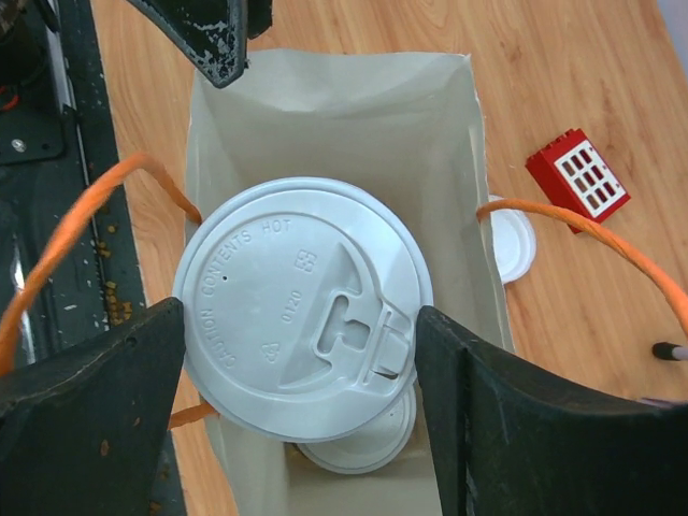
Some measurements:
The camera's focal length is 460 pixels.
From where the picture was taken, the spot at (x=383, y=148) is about 230 mm away.
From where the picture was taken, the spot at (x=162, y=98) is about 446 mm away.
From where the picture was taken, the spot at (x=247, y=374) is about 143 mm away.
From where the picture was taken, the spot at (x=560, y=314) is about 509 mm away.
